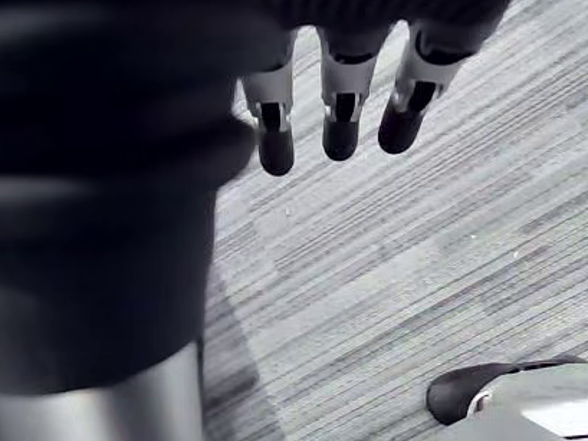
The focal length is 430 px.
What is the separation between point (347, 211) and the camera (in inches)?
28.65

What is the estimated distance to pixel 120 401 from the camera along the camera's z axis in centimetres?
7.0

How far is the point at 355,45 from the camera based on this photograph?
114 mm

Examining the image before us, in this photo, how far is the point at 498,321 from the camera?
59.9 cm

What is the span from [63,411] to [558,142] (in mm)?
740

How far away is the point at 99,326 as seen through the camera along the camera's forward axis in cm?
6.5

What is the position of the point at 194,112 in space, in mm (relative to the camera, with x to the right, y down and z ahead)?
(-14, -14, 60)

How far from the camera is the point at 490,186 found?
666 mm

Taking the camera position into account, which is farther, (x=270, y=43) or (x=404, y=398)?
(x=404, y=398)

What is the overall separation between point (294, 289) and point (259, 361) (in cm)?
12.8

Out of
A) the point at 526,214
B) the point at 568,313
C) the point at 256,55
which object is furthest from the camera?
the point at 526,214

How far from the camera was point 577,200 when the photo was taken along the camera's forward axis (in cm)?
62.4

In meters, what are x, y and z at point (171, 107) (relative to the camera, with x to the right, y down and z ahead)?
(-0.016, -0.015, 0.057)

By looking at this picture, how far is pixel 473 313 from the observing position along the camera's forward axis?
612 mm

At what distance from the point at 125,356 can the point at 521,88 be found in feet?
2.541

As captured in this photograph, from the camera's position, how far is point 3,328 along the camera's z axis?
0.062 m

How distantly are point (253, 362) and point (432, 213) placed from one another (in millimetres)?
367

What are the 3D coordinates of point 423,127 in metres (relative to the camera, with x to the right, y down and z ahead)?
(0.210, -0.152, 0.735)

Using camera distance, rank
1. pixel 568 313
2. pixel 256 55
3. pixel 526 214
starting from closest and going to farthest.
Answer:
pixel 256 55
pixel 568 313
pixel 526 214

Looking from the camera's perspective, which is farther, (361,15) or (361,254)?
(361,254)

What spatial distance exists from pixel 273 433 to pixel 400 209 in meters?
0.399

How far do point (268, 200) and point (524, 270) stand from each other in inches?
16.55

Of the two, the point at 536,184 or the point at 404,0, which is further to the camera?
the point at 536,184
